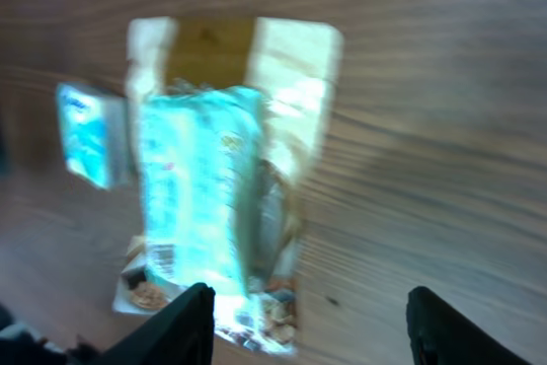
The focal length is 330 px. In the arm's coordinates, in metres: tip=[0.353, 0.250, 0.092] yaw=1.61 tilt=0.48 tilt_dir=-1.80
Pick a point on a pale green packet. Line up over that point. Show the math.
Pale green packet: at (202, 133)
Going straight down, the gripper lands at: (401, 197)
Gap right in the picture ≈ -0.102 m
Gap up in the picture ≈ 0.032 m
Picture right, in the arm's axes = (cos(yaw), sin(yaw)) = (cos(1.61), sin(1.61)) = (-0.039, 0.999)
Picture up, in the arm's axes = (-sin(yaw), cos(yaw)) = (-0.999, -0.039)
Move = gap right × picture right + gap up × picture up = -0.102 × (-0.039, 0.999) + 0.032 × (-0.999, -0.039) = (-0.028, -0.103) m
Target = tip + move = (0.353, 0.250) + (-0.028, -0.103) = (0.325, 0.147) m
Distance to move = √((-0.028)² + (-0.103)²) = 0.107 m
Lined up to begin with (within 0.02 m)? 0.107 ≥ 0.02, so no
